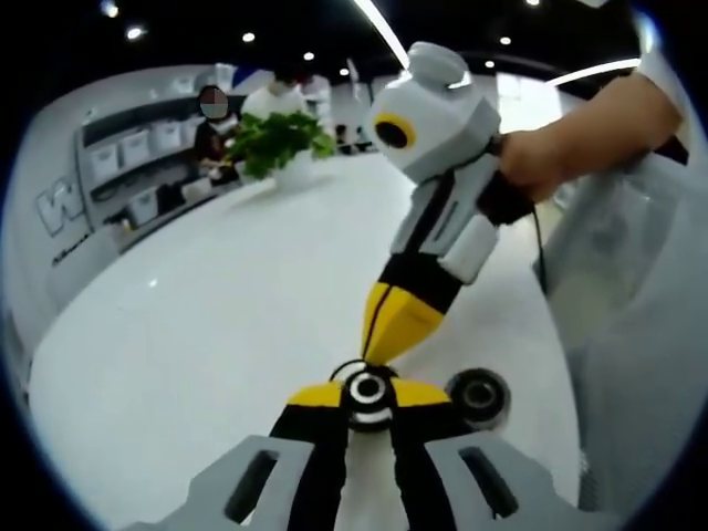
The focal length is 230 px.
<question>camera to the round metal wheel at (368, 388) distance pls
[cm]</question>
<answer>12.1cm</answer>
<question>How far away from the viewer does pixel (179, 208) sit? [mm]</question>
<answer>1586mm</answer>
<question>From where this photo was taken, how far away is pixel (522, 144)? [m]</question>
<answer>0.114m</answer>
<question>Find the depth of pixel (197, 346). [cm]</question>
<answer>18.1cm</answer>
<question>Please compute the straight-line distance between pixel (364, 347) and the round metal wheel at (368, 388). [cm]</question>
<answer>2.5cm</answer>
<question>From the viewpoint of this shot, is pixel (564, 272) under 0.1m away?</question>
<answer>no</answer>
